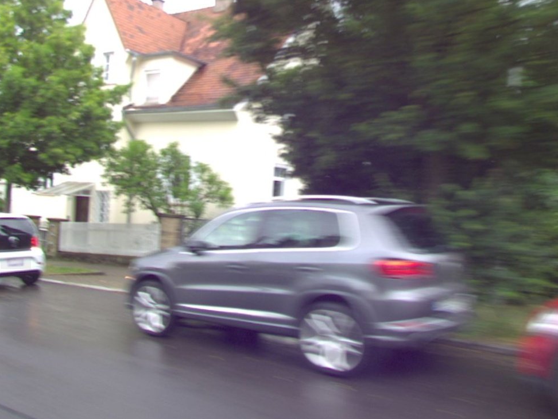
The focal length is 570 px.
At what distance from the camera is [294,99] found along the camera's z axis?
882 cm

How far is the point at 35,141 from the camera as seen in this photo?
14634 millimetres

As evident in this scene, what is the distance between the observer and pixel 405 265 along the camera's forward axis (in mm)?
5027

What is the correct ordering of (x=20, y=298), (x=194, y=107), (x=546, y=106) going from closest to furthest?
(x=546, y=106) < (x=20, y=298) < (x=194, y=107)

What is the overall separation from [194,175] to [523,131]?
564 inches

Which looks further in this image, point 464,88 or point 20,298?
point 20,298

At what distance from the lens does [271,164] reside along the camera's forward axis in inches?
804

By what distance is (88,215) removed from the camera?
21971mm

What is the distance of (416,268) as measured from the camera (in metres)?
5.10

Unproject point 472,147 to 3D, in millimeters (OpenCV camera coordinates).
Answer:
(2326, -726, 6989)

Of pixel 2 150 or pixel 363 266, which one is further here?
pixel 2 150

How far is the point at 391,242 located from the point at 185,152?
15.6 meters

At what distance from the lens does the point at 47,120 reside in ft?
45.3

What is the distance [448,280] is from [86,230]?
626 inches

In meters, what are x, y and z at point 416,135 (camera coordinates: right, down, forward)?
(1.73, -0.91, 7.31)

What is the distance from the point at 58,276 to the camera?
14174 millimetres

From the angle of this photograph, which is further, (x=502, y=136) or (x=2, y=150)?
(x=2, y=150)

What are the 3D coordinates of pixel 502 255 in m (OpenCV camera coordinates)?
(2.82, 0.56, 7.38)

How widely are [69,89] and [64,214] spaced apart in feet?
30.0

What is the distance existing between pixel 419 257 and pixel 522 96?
2791 mm

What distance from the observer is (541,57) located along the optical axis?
6.31m

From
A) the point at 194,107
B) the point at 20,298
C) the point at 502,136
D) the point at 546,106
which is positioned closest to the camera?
the point at 546,106

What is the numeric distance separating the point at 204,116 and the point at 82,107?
16.0 ft
